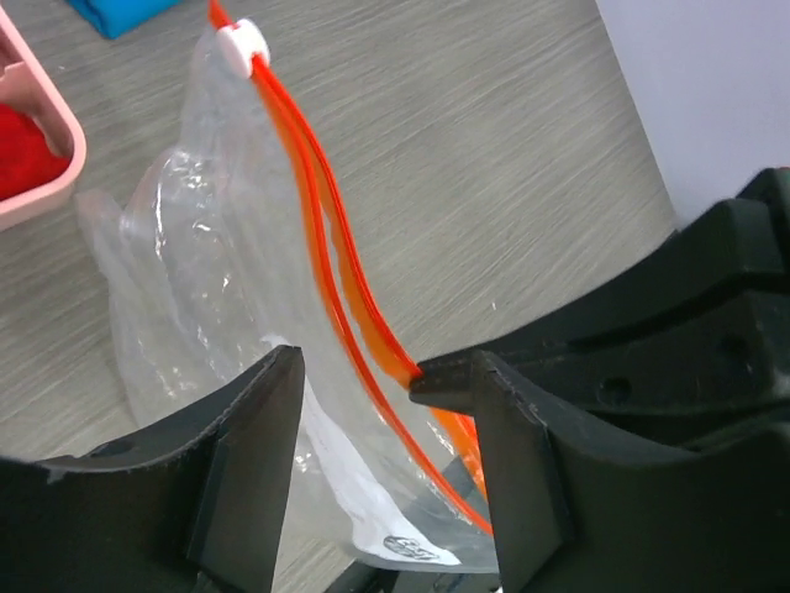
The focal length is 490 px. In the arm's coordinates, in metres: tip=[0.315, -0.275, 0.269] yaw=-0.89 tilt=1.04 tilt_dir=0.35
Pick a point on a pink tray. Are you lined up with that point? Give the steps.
Pink tray: pixel (29, 89)
Spot straight below the gripper: (226, 346)
Gap right in the image ≈ -0.117 m
Gap up in the image ≈ 0.137 m
Image right, in the arm's axes = (cos(yaw), sin(yaw)) = (cos(-0.89), sin(-0.89)) = (0.629, -0.777)
Image up, in the arm's axes = (-sin(yaw), cos(yaw)) = (0.777, 0.629)
Move = gap right × image right + gap up × image up = -0.117 × (0.629, -0.777) + 0.137 × (0.777, 0.629) = (0.033, 0.177) m
New position = tip + move = (0.315, -0.275) + (0.033, 0.177) = (0.348, -0.098) m
Distance to move = √(0.033² + 0.177²) = 0.180 m
Lined up (within 0.02 m)? 0.180 ≥ 0.02, so no
